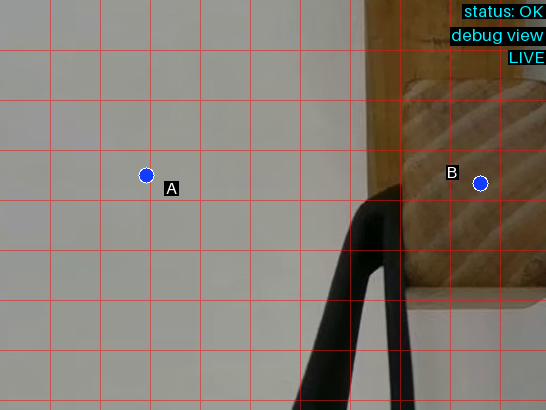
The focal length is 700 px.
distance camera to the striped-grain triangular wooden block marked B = 105 mm
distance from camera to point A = 211 mm
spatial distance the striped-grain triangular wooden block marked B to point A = 125 mm
